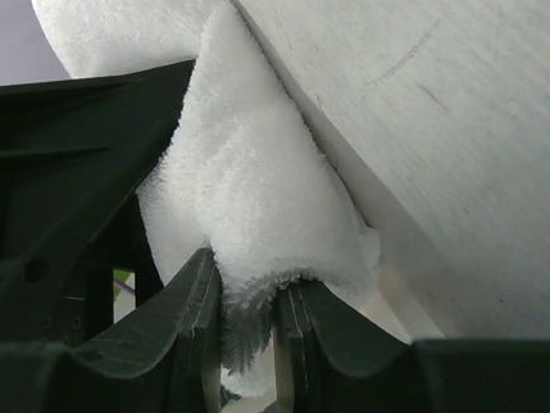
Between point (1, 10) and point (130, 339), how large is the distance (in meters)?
0.684

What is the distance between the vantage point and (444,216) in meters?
0.093

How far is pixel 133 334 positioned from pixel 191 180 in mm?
71

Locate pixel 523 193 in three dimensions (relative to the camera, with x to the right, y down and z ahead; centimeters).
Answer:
(3.1, -0.2, 6.4)

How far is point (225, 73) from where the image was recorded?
0.484 ft

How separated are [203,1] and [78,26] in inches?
1.79

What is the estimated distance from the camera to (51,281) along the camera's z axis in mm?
151

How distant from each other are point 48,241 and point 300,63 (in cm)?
8.9

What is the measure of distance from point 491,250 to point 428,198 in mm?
17

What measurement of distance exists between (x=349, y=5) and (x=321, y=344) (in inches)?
2.13

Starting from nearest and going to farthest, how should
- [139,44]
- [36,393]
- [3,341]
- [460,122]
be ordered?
[36,393] → [460,122] → [3,341] → [139,44]

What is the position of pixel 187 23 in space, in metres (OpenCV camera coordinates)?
(-0.027, -0.057, 0.155)

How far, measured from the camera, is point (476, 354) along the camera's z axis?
0.108ft

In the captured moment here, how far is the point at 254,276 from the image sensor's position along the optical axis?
0.119 metres

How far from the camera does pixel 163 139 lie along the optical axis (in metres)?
0.154

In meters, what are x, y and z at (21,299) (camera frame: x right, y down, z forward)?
(-0.074, 0.027, 0.144)

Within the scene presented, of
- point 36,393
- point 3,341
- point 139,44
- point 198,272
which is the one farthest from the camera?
point 139,44

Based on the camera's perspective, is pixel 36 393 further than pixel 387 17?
No

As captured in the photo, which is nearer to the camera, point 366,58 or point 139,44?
point 366,58

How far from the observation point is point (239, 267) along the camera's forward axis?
0.395 ft

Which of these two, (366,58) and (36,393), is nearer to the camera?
(36,393)

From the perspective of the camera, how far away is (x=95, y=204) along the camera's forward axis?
0.494ft

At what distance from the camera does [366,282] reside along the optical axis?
141 millimetres
